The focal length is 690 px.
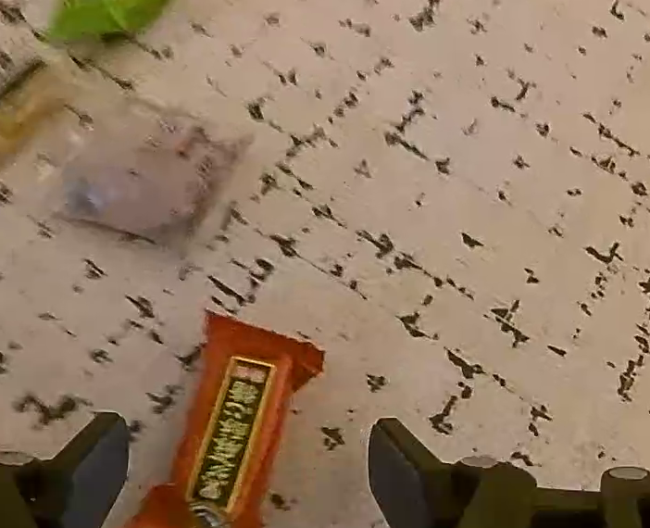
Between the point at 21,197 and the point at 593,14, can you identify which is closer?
the point at 21,197

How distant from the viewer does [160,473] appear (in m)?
0.163

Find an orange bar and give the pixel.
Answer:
(229, 447)

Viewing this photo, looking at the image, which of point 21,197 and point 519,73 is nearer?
point 21,197

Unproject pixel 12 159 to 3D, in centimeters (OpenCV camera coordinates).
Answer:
(-9.9, -3.4, 20.4)

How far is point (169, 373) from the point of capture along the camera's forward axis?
0.177 metres

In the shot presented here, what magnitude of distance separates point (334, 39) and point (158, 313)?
0.125 metres

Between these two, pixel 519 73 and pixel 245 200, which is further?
pixel 519 73

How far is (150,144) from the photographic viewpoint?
18.7 centimetres

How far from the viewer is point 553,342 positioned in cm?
19.3

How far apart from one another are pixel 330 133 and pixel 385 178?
25 mm

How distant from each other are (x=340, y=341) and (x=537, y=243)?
0.072 meters

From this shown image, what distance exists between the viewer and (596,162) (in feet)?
0.763

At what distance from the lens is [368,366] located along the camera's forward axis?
0.183 m

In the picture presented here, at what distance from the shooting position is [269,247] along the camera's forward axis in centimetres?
20.0

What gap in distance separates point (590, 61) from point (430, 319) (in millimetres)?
143

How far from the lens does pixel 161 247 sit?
19.6 centimetres

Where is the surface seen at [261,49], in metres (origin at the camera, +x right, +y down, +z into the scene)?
(-0.022, -0.077, 0.240)
